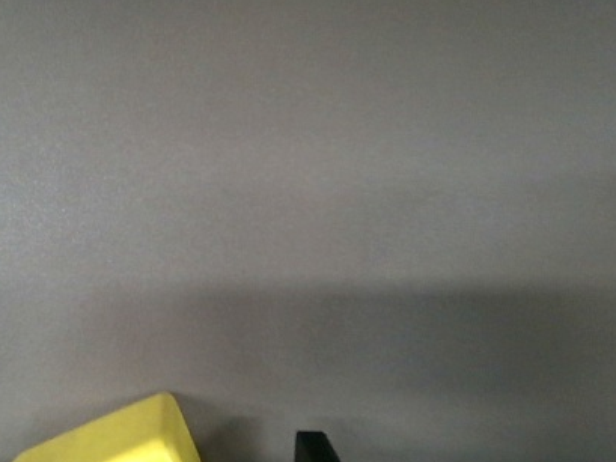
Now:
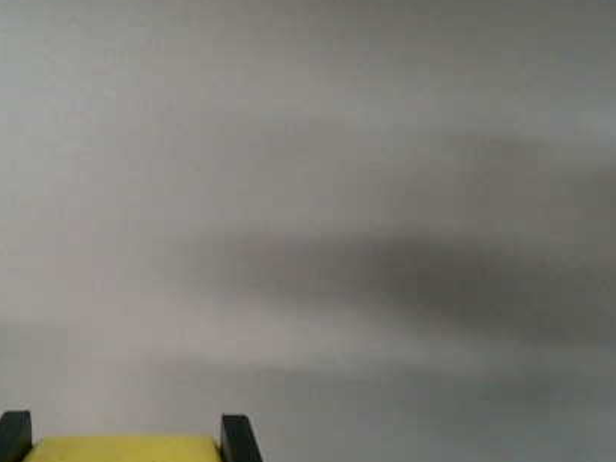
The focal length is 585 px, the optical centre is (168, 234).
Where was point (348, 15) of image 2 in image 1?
[407, 32]
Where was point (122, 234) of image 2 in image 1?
[102, 412]
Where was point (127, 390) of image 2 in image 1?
out of view
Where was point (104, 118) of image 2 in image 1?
[53, 230]
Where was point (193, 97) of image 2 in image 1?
[188, 181]
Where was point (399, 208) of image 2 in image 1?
[541, 314]
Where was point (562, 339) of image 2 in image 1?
out of view
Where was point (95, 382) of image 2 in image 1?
out of view
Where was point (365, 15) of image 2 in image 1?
[432, 29]
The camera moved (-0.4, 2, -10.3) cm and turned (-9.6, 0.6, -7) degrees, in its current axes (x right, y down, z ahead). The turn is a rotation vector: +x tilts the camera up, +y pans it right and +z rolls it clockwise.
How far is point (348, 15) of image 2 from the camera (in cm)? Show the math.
In image 1: (407, 32)
Lens distortion: small
Without the rotation = (407, 32) rotated by (9.6, -0.6, 7) degrees = (447, -50)
Shift in x = 447 - 348 = 99 px
Pixels from centre = 447 - 168 = 279 px
Depth = (focal length * move right - pixels from centre * move ahead) / shift = (585 * (-0.4) - 279 * (-10.3)) / 99 = (-234 - (-2873.7)) / 99 = 2639.7 / 99 = 26.7 cm
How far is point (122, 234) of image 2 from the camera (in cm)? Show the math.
In image 1: (102, 412)
Lens distortion: small
Without the rotation = (102, 412) rotated by (9.6, -0.6, 7) degrees = (84, 300)
Shift in y = 300 - 234 = 66 px
Pixels from centre = 300 - 234 = 66 px
Depth = (focal length * move down - pixels from centre * move ahead) / shift = (585 * 2 - 66 * (-10.3)) / 66 = (1170 - (-679.8)) / 66 = 1849.8 / 66 = 28.0 cm
